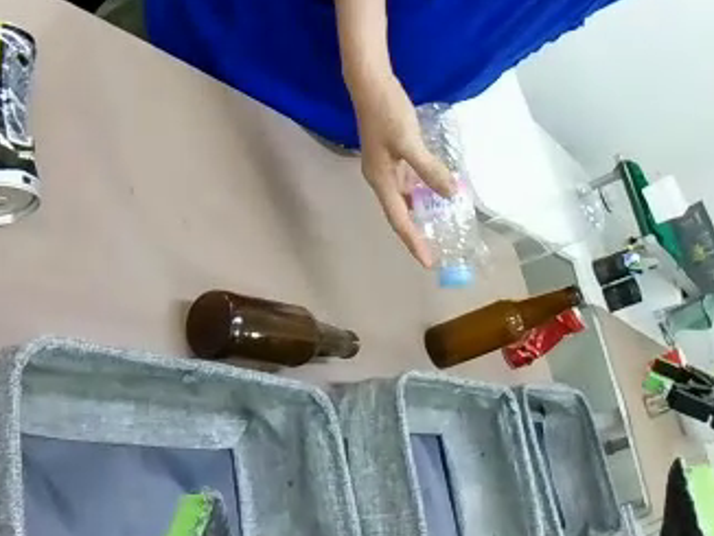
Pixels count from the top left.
Measure the width of the brown bottle seen at [228, 324] from the image. [cm] 4.7 centimetres
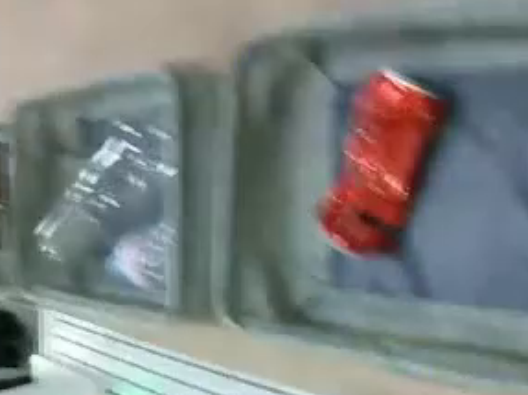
Measure the width of the crushed red can from the image. [cm] 5.2 centimetres
